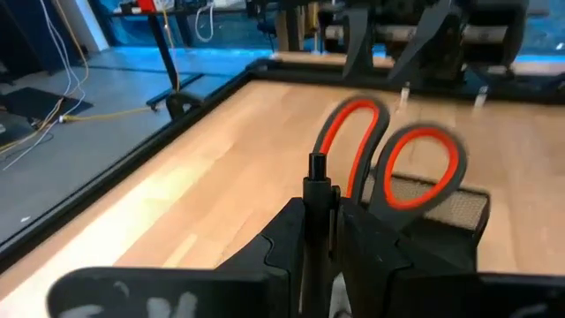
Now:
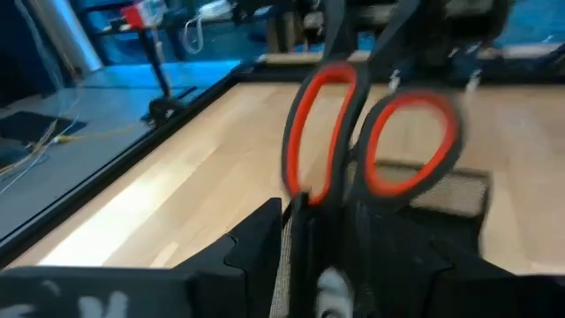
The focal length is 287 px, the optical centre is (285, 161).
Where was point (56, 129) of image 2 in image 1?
[62, 108]
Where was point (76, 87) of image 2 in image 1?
[82, 67]
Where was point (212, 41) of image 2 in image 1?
[220, 27]
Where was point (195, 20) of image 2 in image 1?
[207, 9]
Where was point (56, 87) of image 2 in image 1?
[62, 66]
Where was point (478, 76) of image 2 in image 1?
[486, 93]
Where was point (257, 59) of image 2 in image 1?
[270, 57]
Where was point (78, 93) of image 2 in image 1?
[84, 72]
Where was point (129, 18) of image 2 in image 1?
[140, 2]
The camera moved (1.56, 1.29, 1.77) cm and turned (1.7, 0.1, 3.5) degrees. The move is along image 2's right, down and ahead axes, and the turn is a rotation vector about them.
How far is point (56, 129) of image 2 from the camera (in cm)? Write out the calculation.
In image 1: (62, 108)
Lens distortion: small
Without the rotation = (62, 108) rotated by (-1.7, -0.1, -3.5) degrees = (60, 130)
Disparity in x = 60 - 56 = 4 px, too small to triangulate
Depth ≈ 273.3 cm
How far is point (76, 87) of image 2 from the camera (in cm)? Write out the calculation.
In image 1: (82, 67)
Lens distortion: small
Without the rotation = (82, 67) rotated by (-1.7, -0.1, -3.5) degrees = (78, 89)
Disparity in x = 78 - 76 = 2 px, too small to triangulate
Depth ≈ 380.3 cm
